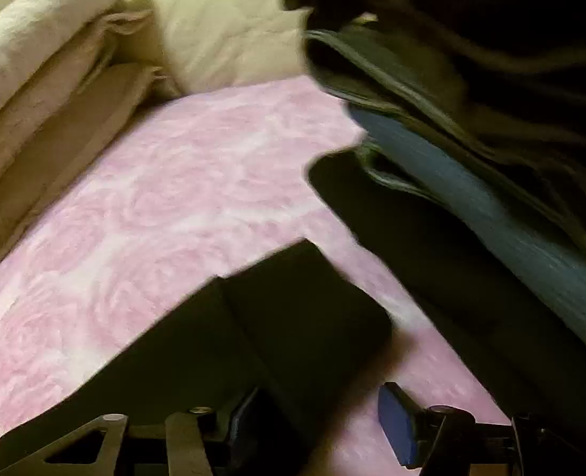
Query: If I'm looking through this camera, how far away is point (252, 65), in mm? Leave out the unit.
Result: 573
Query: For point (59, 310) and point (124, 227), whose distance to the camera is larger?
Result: point (124, 227)
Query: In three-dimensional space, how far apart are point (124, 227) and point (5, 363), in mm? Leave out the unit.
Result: 149
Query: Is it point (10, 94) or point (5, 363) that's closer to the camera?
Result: point (5, 363)
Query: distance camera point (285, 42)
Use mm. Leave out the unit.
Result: 529
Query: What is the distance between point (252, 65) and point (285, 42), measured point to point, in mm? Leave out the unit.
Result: 69
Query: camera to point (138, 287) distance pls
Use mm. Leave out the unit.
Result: 239
